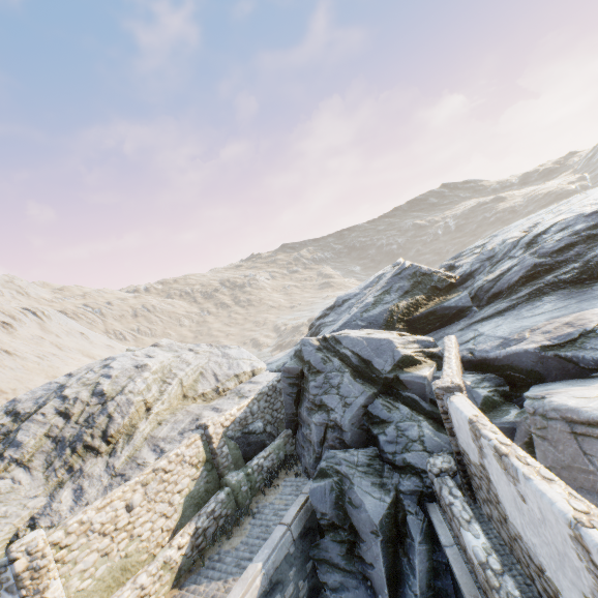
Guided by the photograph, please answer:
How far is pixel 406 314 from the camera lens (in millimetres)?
18019

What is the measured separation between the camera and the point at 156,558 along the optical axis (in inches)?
373

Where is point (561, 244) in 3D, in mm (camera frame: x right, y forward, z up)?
(11943, 15528, 2476)

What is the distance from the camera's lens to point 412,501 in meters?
9.88

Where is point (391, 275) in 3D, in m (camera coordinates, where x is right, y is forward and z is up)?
(5.38, 19.56, 1.35)

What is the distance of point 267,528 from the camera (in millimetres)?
10698

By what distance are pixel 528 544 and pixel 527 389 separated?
664 cm

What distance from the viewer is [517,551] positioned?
23.0ft

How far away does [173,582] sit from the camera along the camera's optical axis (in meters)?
9.48

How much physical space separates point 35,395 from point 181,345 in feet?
30.5

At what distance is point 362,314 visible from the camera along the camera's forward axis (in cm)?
1781

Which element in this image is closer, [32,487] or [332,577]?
[332,577]

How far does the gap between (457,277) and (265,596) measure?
58.6ft

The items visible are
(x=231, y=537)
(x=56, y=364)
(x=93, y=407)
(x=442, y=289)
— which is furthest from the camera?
(x=56, y=364)

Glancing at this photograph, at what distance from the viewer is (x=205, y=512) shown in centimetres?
1093

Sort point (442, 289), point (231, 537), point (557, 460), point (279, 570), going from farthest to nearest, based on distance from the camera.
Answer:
point (442, 289) > point (231, 537) > point (279, 570) > point (557, 460)

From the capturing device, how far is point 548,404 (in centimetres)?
902

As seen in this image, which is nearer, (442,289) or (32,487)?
(32,487)

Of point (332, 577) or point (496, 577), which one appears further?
point (332, 577)

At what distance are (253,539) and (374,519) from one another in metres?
3.80

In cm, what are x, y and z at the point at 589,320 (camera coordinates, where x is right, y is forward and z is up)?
(947, 1120, -70)

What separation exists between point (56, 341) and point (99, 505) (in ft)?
216

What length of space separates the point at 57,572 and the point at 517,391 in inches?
568
